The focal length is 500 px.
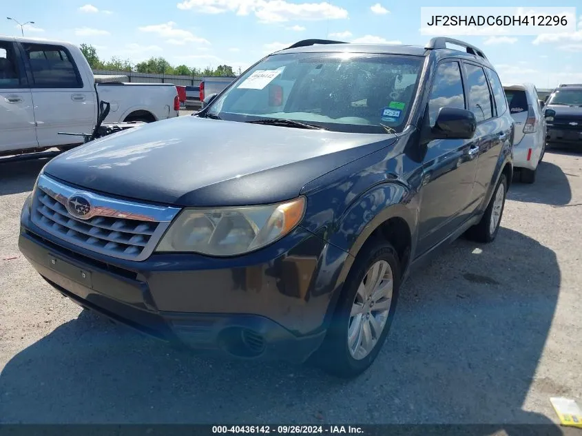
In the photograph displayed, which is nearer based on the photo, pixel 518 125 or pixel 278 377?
pixel 278 377

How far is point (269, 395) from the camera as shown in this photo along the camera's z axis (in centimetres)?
267

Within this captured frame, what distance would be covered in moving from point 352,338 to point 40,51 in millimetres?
6716

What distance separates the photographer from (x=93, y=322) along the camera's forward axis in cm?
328

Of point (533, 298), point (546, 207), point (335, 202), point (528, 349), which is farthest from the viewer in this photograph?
point (546, 207)

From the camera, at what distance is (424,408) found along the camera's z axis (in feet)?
8.62

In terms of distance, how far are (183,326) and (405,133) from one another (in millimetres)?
1736

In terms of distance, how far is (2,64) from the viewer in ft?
22.5

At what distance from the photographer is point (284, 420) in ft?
8.15

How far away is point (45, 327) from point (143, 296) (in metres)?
1.48

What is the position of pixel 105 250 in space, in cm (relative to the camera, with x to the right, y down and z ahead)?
(-82, 14, 222)

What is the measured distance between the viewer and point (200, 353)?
7.42 ft

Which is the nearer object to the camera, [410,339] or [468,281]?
[410,339]

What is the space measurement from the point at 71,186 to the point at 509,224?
5374mm

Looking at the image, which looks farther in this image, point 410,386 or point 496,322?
point 496,322

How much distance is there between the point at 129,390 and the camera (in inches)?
105

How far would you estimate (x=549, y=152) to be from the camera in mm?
13344

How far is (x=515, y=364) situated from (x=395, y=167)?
146 centimetres

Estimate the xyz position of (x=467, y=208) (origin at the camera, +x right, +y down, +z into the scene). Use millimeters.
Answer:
(1460, -80, 4156)

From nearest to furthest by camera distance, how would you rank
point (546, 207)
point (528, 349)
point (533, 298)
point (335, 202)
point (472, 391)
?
point (335, 202), point (472, 391), point (528, 349), point (533, 298), point (546, 207)

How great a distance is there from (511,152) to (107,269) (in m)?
4.40

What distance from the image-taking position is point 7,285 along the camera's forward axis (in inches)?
148

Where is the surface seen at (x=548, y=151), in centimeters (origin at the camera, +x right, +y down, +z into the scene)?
(692, -178, 1348)
